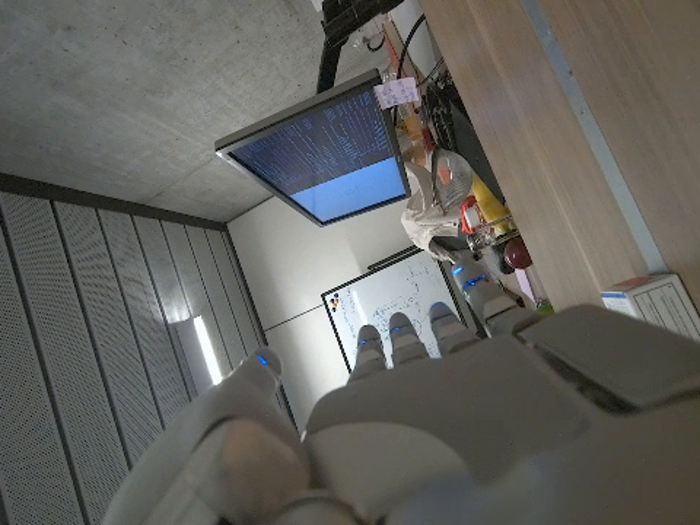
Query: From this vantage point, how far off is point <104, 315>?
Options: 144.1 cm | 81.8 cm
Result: 144.1 cm
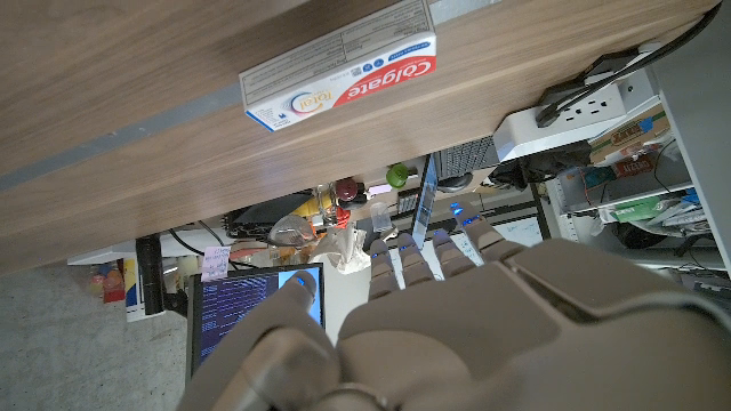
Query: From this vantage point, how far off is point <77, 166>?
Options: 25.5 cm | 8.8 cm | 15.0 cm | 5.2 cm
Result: 25.5 cm
